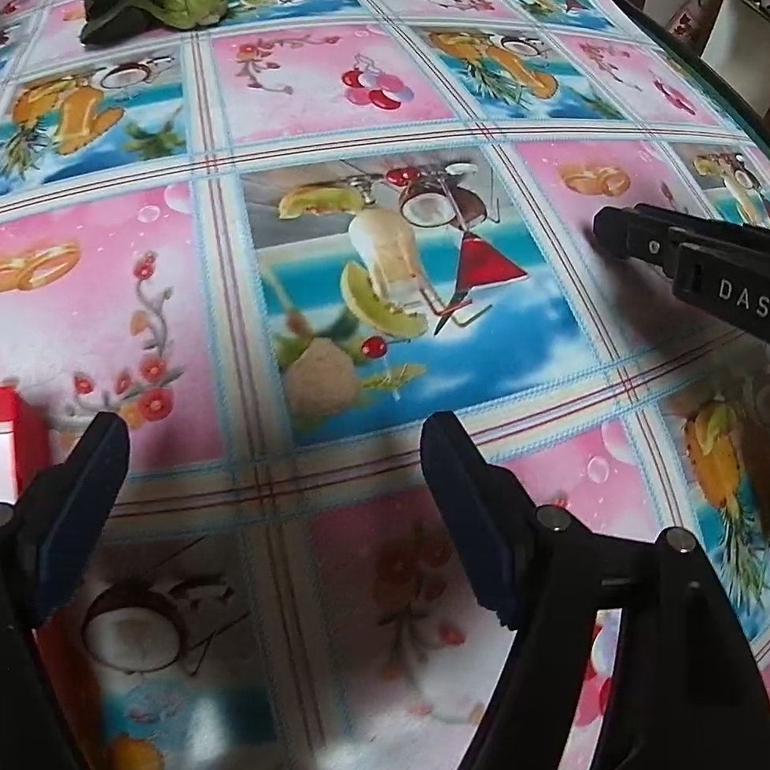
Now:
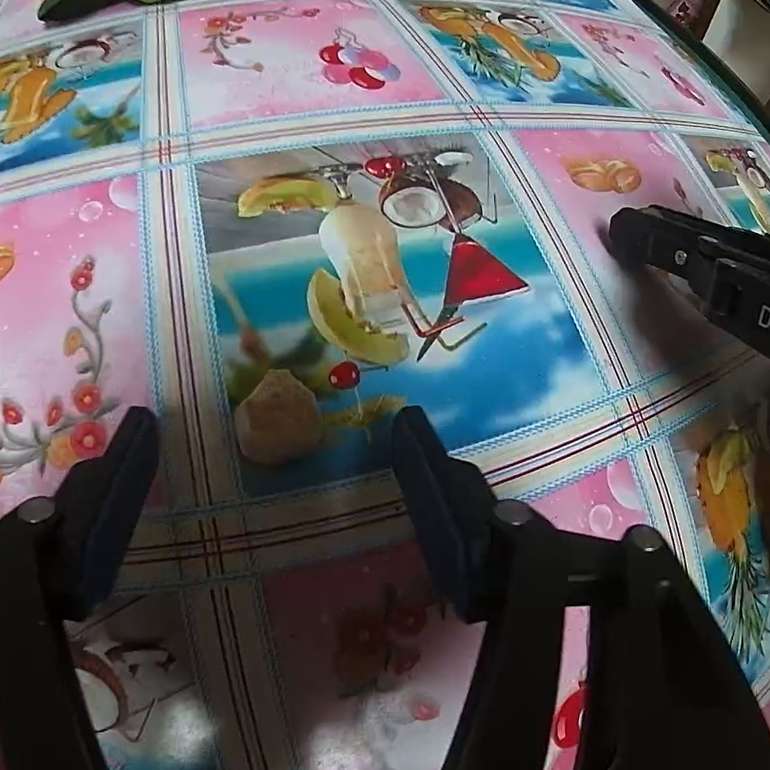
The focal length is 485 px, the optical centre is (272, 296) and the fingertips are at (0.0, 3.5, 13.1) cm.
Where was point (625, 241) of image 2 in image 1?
[609, 235]
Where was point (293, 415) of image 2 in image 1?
[333, 379]
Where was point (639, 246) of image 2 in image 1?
[620, 240]
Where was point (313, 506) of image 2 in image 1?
[352, 453]
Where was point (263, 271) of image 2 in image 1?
[302, 263]
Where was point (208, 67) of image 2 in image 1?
[243, 89]
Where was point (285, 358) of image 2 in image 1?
[324, 333]
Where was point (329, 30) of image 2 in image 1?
[349, 56]
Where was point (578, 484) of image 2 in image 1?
[575, 439]
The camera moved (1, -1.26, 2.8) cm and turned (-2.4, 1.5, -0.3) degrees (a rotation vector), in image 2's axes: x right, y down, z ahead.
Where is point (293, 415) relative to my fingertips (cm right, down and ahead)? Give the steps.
In image 1: (333, 379)
Lens distortion: small
Without the rotation = (333, 379) rotated by (2.4, -1.5, 0.3) degrees = (319, 358)
Disparity in y = 358 - 415 = -57 px
Pixels from centre = 358 - 296 = 62 px
Depth = (focal length * move down - pixels from centre * move ahead) / disparity = (485 * (-1.26) - 62 * 2.8) / (-57) = (-611.1 - 173.6) / (-57) = -784.7 / (-57) = 13.8 cm
Right of the camera = (x - centre x) * depth / focal length = (293 - 272) * 13.8 / 485 = 0.6 cm
Down from the camera = (y - centre y) * depth / focal length = (415 - 296) * 13.8 / 485 = 3.4 cm
Offset = (right, down, depth) - fingertips = (0.6, 3.4, 13.8) - (0.0, 3.5, 13.1) = (0.6, -0.1, 0.7) cm
Between the fingers? maybe
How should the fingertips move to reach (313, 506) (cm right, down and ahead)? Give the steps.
In image 1: (352, 453)
Lens distortion: too large to triangulate
Estimated depth ~ 12.1 cm
Right of the camera ~ 1.1 cm
Down from the camera ~ 5.6 cm
Offset = (right, down, depth) - fingertips = (1.1, 5.6, 12.1) - (0.0, 3.5, 13.1) = (1.1, 2.1, -1.0) cm
Between the fingers? no
